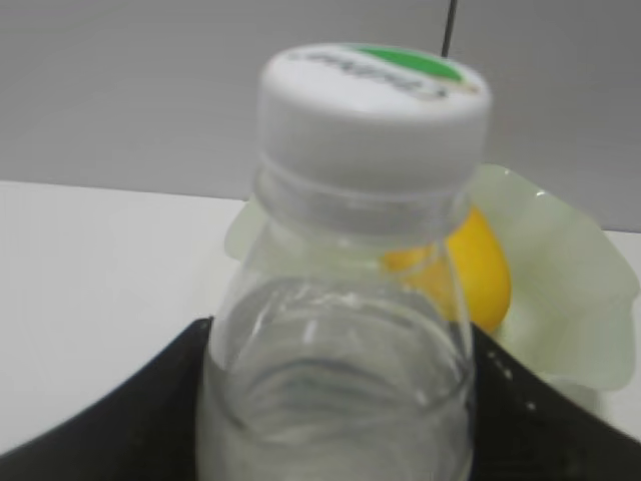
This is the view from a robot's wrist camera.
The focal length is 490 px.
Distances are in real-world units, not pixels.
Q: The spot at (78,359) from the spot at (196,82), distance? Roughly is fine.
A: 18 cm.
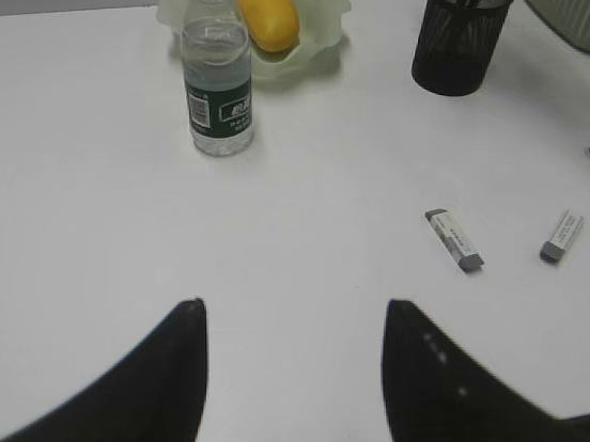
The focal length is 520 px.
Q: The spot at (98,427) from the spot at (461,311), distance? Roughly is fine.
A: 36 cm.
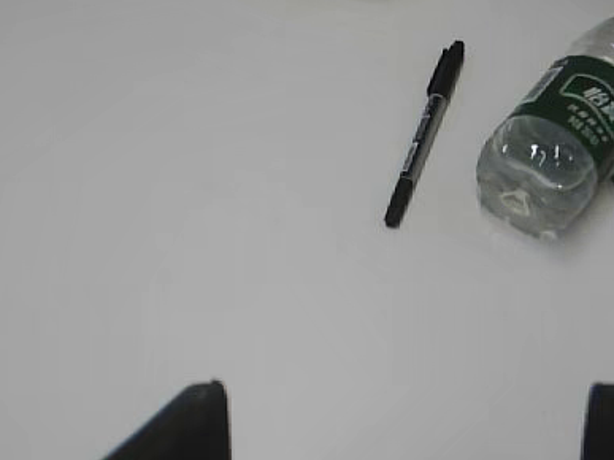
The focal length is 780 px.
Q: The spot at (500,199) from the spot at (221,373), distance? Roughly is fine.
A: 16 cm.
